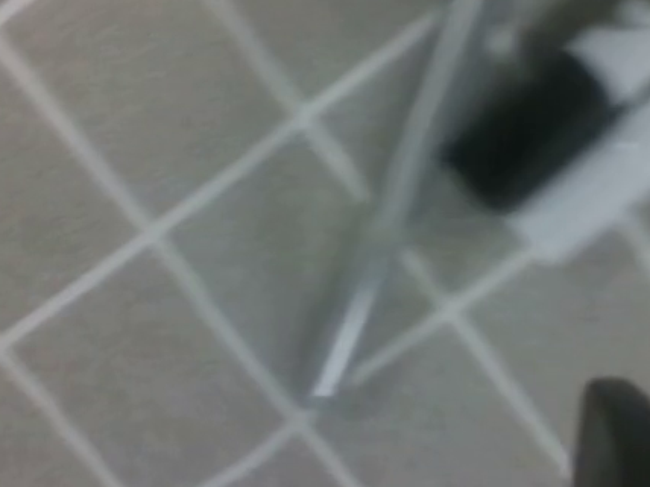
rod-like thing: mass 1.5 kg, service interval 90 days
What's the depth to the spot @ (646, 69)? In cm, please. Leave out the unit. 18.3
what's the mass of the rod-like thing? its mass is 1.5 kg.
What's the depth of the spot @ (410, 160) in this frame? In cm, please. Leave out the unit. 19.0
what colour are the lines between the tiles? whitish, light grey
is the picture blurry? yes, it's quite blurry.
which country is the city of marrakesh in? morocco
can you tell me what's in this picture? it's a blurry view of a grey-brown tiled surface with pale lines, a thin shiny rod-like thing across it, and a black and white object at the upper right.
